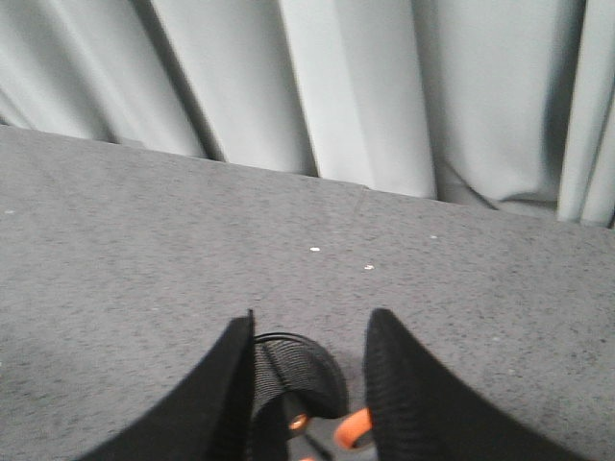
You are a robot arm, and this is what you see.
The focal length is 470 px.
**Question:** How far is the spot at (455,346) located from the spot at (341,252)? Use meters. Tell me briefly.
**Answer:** The straight-line distance between the spot at (455,346) and the spot at (341,252) is 0.135 meters.

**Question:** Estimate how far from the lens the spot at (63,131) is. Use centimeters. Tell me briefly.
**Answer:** In this image, the depth of the spot at (63,131) is roughly 65.1 centimeters.

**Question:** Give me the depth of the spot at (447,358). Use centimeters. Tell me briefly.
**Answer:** Relative to the camera, the spot at (447,358) sits at a depth of 37.4 centimeters.

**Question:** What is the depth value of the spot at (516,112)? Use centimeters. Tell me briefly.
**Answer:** Relative to the camera, the spot at (516,112) sits at a depth of 42.1 centimeters.

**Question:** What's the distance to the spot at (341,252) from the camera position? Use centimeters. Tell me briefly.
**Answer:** The spot at (341,252) sits 45.5 centimeters from the camera.

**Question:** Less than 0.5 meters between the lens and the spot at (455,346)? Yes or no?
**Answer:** Yes

